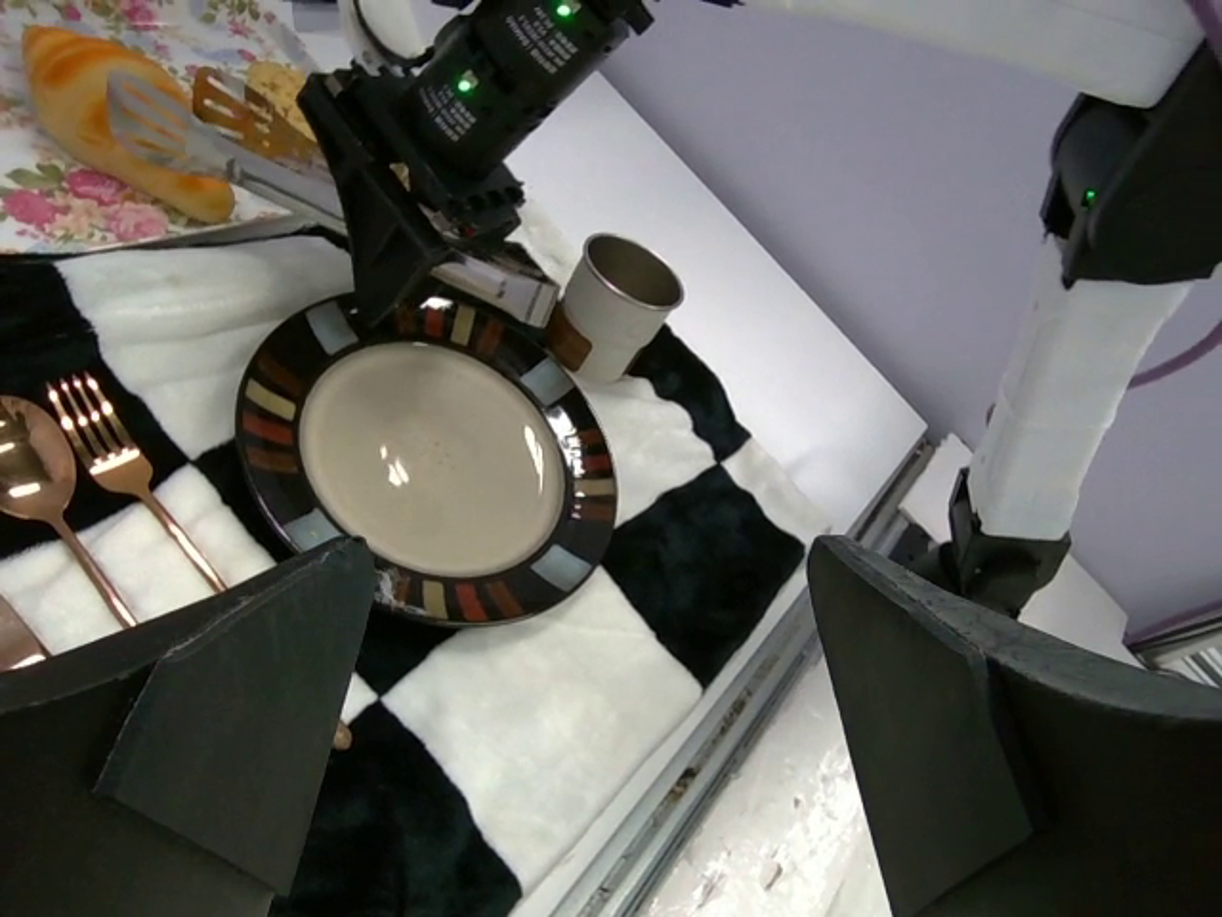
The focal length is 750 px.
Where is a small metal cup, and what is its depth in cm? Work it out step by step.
Location: (621, 295)
Opposite edges: (571, 279), (648, 341)
Size in pixels = √((648 − 571)² + (341 − 279)²) = 99 px
Actual size ≈ 6.8 cm
Distance from the camera = focal length × actual size ÷ size in pixels = 750 × 6.8 ÷ 99 = 51.5 cm
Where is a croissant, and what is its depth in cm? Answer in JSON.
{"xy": [69, 65], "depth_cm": 41.4}
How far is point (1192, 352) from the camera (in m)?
0.67
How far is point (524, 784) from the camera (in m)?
0.36
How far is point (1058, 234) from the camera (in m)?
0.36
